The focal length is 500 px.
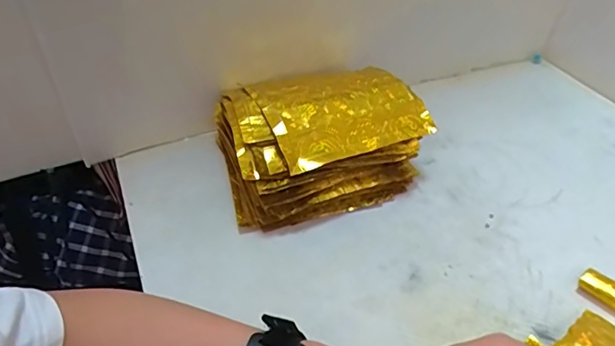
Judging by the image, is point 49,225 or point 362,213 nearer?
point 362,213

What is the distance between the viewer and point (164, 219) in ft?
1.513

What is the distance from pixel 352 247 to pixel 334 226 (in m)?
0.030

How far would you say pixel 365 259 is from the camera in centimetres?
42.8

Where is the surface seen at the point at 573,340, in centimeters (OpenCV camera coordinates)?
(17.3, 10.9, 32.6)

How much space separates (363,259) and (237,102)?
0.180 meters

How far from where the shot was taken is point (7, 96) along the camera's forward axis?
0.368 meters

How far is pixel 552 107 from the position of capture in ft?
1.955

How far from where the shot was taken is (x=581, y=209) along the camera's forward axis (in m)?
0.476

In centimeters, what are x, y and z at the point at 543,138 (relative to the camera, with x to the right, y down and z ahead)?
(26.1, -3.8, 55.3)

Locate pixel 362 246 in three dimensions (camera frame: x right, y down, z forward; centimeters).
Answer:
(4.8, 6.5, 43.9)

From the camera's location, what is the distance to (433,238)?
44.7cm

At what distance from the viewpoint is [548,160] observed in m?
0.525

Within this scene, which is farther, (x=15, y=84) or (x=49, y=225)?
(x=49, y=225)

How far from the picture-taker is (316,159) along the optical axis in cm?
43.2

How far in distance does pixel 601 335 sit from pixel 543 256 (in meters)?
0.108

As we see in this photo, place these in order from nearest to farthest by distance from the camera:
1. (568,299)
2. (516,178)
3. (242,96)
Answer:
(568,299)
(242,96)
(516,178)

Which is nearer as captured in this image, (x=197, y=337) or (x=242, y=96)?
(x=197, y=337)

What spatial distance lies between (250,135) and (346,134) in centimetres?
8.5

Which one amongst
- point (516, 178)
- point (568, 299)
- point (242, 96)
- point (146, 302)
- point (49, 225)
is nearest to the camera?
point (146, 302)

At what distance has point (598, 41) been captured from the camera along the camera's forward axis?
63.3cm

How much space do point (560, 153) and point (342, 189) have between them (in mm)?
253

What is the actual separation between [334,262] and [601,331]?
199 mm
